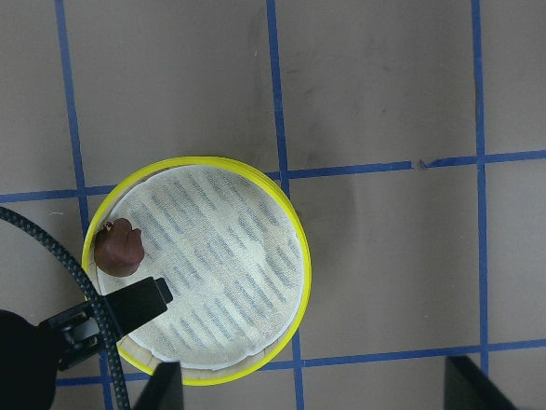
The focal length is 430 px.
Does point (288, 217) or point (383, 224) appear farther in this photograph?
point (383, 224)

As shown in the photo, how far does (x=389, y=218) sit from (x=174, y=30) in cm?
33.9

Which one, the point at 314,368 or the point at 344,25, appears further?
the point at 314,368

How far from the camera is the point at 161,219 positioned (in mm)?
442

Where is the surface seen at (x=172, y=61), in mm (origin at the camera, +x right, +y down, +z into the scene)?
(-118, -167, 507)

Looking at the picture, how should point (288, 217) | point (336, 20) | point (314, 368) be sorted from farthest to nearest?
point (314, 368) > point (336, 20) > point (288, 217)

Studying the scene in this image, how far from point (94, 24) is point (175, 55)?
9.9 cm

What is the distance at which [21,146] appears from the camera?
519 millimetres

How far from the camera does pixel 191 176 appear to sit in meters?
0.43

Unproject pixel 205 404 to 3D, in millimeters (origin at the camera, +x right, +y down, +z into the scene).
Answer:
(-87, 257, 555)

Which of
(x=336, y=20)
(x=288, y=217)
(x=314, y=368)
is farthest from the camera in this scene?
(x=314, y=368)

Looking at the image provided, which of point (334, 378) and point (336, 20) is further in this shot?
point (334, 378)

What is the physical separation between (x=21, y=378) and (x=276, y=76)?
0.39 meters

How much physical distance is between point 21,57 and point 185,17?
198mm

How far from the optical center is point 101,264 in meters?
0.41

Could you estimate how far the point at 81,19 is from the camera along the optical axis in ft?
1.65

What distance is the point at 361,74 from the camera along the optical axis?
1.661ft

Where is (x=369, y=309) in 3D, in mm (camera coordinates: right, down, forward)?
(122, 132, 539)

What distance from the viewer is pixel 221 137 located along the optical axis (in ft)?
1.69

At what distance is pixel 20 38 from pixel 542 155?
2.082 ft

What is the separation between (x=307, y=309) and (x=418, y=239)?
0.16 metres

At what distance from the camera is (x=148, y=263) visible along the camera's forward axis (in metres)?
0.45

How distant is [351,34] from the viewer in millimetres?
502
